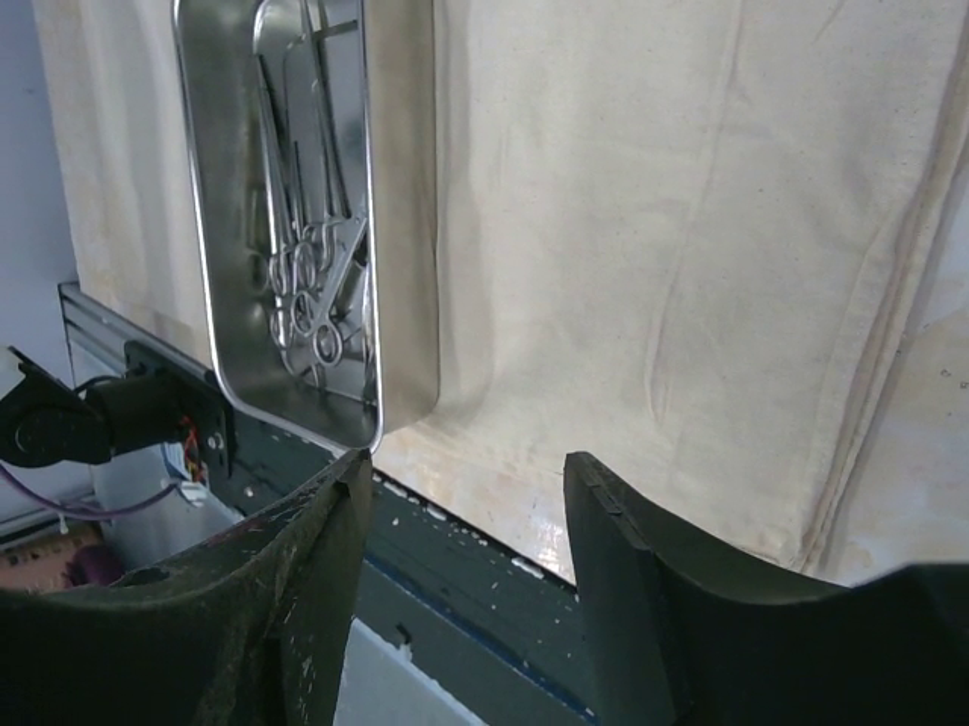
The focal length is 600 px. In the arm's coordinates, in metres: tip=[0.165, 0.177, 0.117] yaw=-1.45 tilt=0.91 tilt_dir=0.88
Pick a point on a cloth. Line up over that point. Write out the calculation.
Cloth: pixel (691, 189)
Going straight down, the gripper lands at: (649, 371)
Offset right in the image ≈ 0.011 m
Offset up in the image ≈ 0.065 m
Image right, in the arm's axes = (cos(yaw), sin(yaw)) = (cos(-1.45), sin(-1.45)) = (0.121, -0.993)
Image up, in the arm's axes = (-sin(yaw), cos(yaw)) = (0.993, 0.121)
Move = offset right × image right + offset up × image up = 0.011 × (0.121, -0.993) + 0.065 × (0.993, 0.121) = (0.066, -0.003) m
Goal = tip + move = (0.165, 0.177) + (0.066, -0.003) = (0.231, 0.174) m
Length of the move = √(0.066² + (-0.003)²) = 0.066 m
Lined up before moving (within 0.02 m)? 0.066 ≥ 0.02, so no
